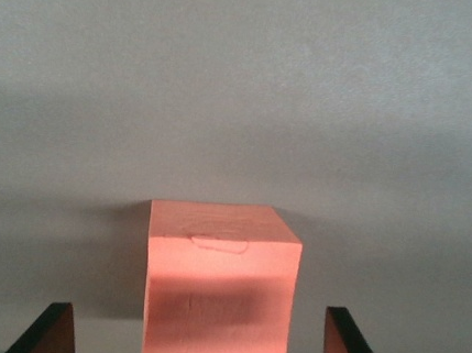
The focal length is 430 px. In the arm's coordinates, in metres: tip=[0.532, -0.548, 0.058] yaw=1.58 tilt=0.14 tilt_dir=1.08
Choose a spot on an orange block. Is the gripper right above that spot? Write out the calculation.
Orange block: at (221, 261)
Spot straight below the gripper: (199, 323)
Gap right in the picture ~ 0.009 m
Gap up in the picture ~ 0.026 m
Picture right, in the arm's axes = (cos(yaw), sin(yaw)) = (cos(1.58), sin(1.58)) = (-0.009, 1.000)
Picture up, in the arm's axes = (-sin(yaw), cos(yaw)) = (-1.000, -0.009)
Move = gap right * picture right + gap up * picture up = 0.009 * (-0.009, 1.000) + 0.026 * (-1.000, -0.009) = (-0.026, 0.009) m
Goal = tip + move = (0.532, -0.548) + (-0.026, 0.009) = (0.506, -0.539) m
Distance to move = sqrt((-0.026)**2 + 0.009**2) = 0.028 m
Lined up (within 0.02 m)? 0.028 >= 0.02, so no
